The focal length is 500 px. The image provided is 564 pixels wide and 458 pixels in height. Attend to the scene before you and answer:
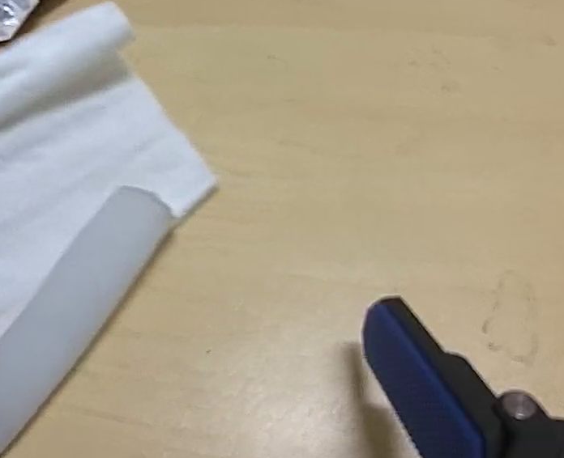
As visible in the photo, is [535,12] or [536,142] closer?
[536,142]

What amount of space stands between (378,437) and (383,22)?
180 millimetres

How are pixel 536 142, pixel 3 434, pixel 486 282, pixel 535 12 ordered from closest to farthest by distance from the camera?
1. pixel 3 434
2. pixel 486 282
3. pixel 536 142
4. pixel 535 12

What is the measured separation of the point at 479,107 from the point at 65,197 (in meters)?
0.164

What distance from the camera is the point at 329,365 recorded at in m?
0.135

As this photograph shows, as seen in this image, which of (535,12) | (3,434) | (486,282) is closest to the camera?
(3,434)

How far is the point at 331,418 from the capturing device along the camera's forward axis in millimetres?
127

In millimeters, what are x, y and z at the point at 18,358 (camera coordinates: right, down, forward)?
(-69, 38, 119)

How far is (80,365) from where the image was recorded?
0.129 meters

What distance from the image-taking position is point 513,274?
0.496ft

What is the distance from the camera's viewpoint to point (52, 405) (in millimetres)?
122

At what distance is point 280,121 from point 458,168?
0.069m

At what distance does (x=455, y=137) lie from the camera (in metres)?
0.181

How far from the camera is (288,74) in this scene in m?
0.197

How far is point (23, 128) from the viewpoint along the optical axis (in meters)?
0.160

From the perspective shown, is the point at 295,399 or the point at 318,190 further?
the point at 318,190

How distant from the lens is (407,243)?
0.156 m

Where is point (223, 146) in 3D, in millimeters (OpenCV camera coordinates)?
(-21, -30, 175)

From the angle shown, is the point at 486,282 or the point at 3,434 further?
the point at 486,282

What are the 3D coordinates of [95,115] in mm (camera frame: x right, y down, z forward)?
(-68, -42, 170)

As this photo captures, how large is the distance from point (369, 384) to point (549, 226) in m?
0.088

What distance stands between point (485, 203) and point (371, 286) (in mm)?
54

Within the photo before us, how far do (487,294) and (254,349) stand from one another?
0.243 ft
